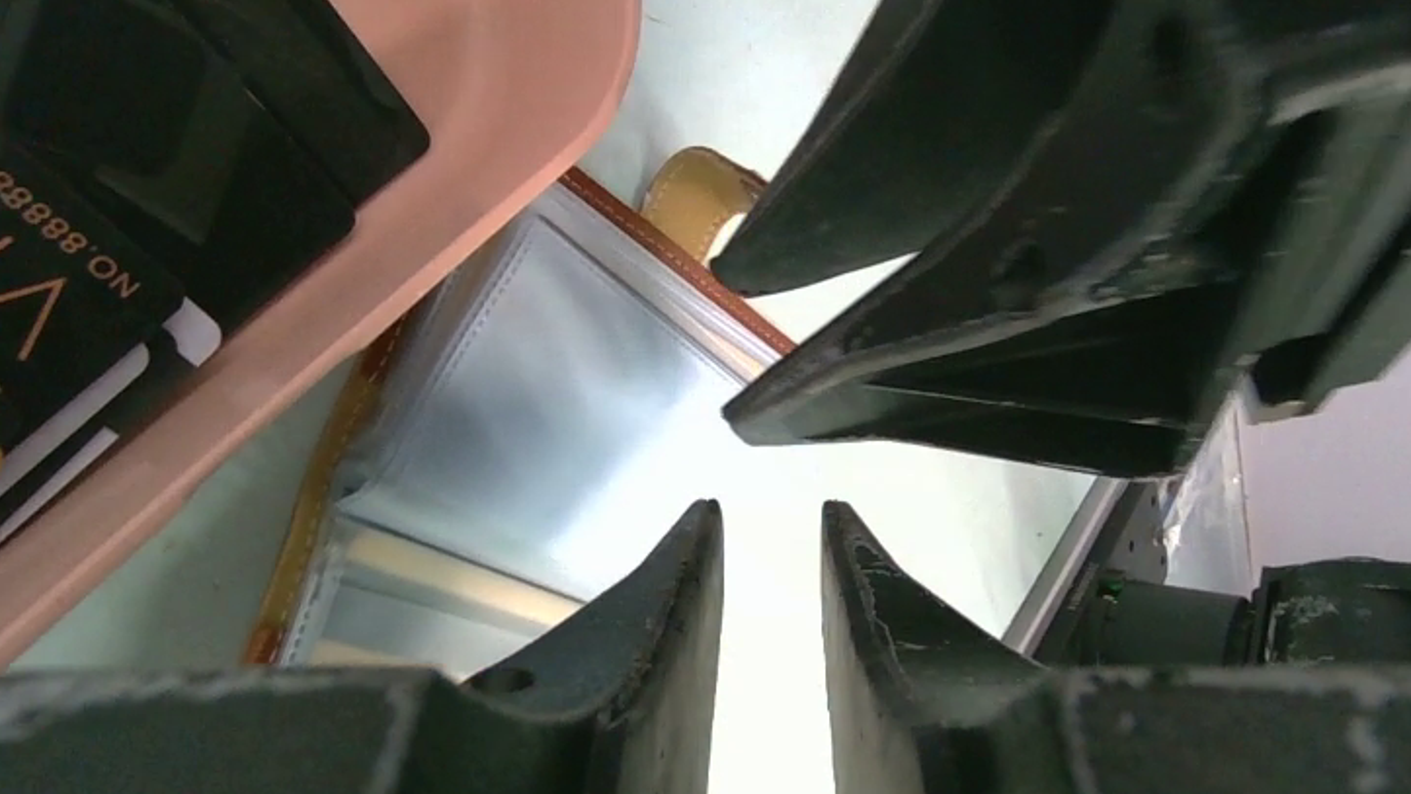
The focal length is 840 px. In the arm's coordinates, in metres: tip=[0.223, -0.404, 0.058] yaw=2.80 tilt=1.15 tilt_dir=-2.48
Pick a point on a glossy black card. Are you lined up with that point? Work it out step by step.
Glossy black card: at (82, 63)
Where the gripper would land if lowered straight down: (635, 503)
Gap right in the image ≈ -0.090 m
Gap up in the image ≈ 0.064 m
Image right, in the arm's axes = (cos(yaw), sin(yaw)) = (cos(2.80), sin(2.80)) = (-0.942, 0.335)
Image up, in the arm's axes = (-sin(yaw), cos(yaw)) = (-0.335, -0.942)
Move = gap right × image right + gap up × image up = -0.090 × (-0.942, 0.335) + 0.064 × (-0.335, -0.942) = (0.063, -0.090) m
Target = tip + move = (0.223, -0.404) + (0.063, -0.090) = (0.286, -0.494) m
Distance to move = √(0.063² + (-0.090)²) = 0.110 m
Lined up (within 0.02 m)? 0.110 ≥ 0.02, so no
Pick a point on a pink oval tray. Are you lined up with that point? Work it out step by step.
Pink oval tray: at (496, 24)
Where the gripper would land if lowered straight down: (635, 503)
Gap right in the image ≈ -0.031 m
Gap up in the image ≈ 0.089 m
Image right, in the arm's axes = (cos(yaw), sin(yaw)) = (cos(2.80), sin(2.80)) = (-0.942, 0.335)
Image up, in the arm's axes = (-sin(yaw), cos(yaw)) = (-0.335, -0.942)
Move = gap right × image right + gap up × image up = -0.031 × (-0.942, 0.335) + 0.089 × (-0.335, -0.942) = (-0.001, -0.094) m
Target = tip + move = (0.223, -0.404) + (-0.001, -0.094) = (0.222, -0.498) m
Distance to move = √((-0.001)² + (-0.094)²) = 0.094 m
Lined up (within 0.02 m)? 0.094 ≥ 0.02, so no
